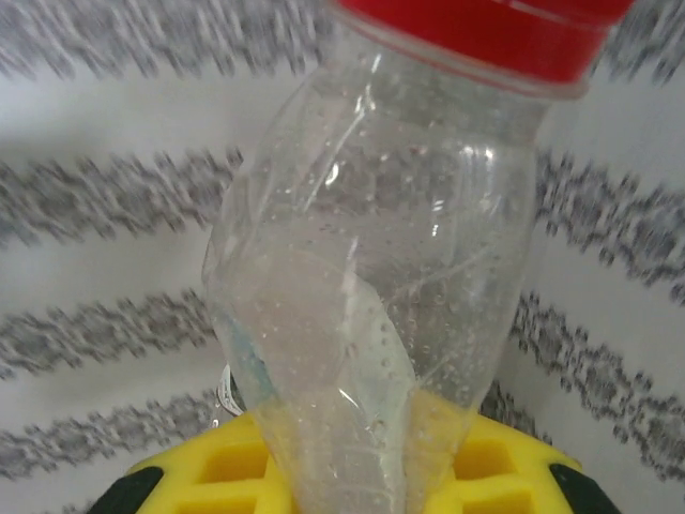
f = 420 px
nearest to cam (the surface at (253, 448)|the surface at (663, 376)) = surface at (253, 448)
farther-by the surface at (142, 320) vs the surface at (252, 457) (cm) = 35
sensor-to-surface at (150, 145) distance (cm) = 35
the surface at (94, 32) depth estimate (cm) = 31
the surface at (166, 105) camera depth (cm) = 34
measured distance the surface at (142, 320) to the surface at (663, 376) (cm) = 45
